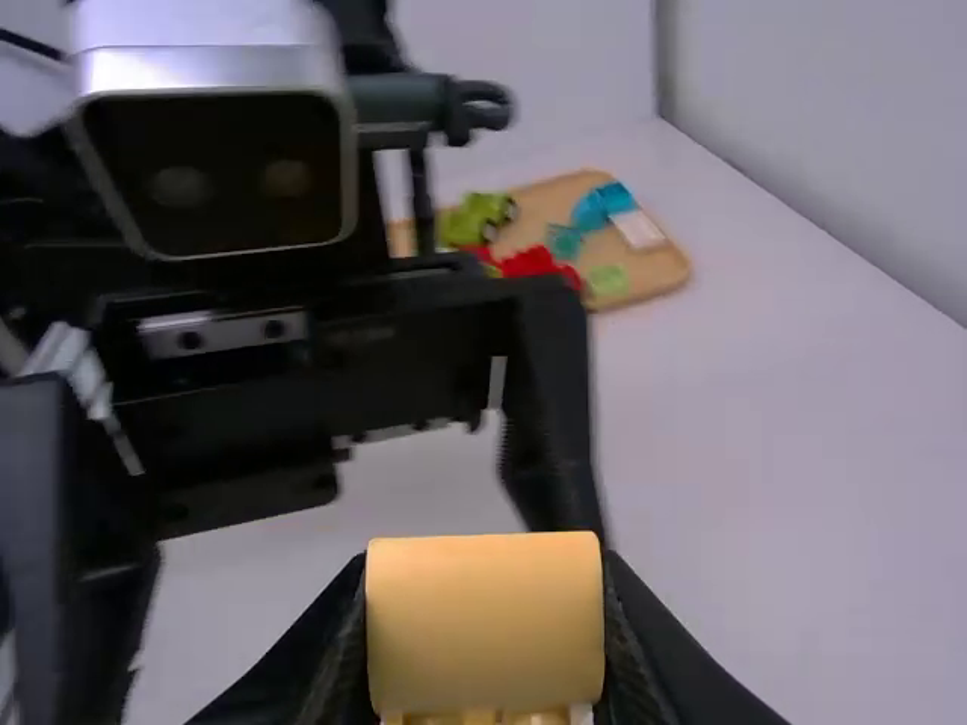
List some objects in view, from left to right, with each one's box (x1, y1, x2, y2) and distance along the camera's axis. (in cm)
- wooden tray: [388, 169, 690, 311], 54.8 cm
- green toy: [440, 192, 518, 248], 63.7 cm
- blue toy: [571, 181, 638, 234], 61.4 cm

